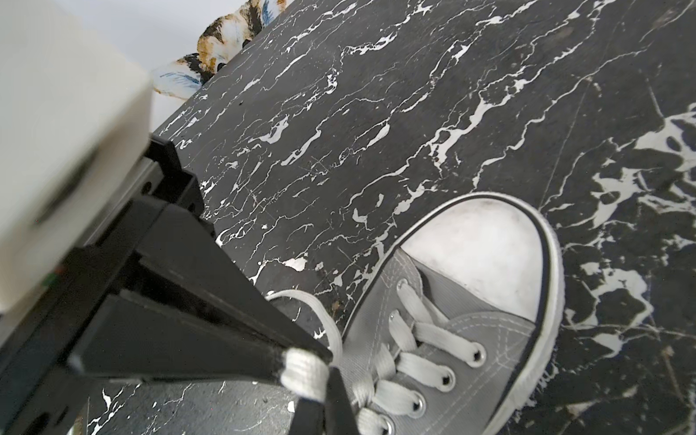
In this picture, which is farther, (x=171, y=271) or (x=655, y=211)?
(x=655, y=211)

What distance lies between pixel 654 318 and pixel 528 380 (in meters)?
0.07

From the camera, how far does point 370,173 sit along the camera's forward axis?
25.6cm

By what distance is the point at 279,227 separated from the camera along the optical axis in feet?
0.88

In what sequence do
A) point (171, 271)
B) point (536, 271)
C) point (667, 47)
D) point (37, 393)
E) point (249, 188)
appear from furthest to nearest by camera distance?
point (249, 188) → point (667, 47) → point (536, 271) → point (171, 271) → point (37, 393)

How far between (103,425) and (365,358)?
265 millimetres

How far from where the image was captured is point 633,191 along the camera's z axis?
0.18m

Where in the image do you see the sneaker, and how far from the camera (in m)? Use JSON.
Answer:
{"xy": [441, 302], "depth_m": 0.148}

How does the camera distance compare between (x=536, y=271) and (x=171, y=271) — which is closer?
(x=171, y=271)

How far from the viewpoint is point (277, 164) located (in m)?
0.31

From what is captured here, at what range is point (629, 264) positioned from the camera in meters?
0.16

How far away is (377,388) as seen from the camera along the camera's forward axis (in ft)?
0.44

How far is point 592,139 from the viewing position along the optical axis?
0.655ft

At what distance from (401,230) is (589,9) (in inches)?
8.63

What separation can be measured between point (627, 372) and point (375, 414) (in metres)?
0.14

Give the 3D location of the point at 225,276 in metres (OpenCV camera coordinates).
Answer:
(-0.046, 0.021, 0.108)

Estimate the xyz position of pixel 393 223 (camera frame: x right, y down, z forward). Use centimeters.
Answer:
(3.3, 0.5, 22.6)

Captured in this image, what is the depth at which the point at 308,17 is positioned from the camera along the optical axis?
432 millimetres
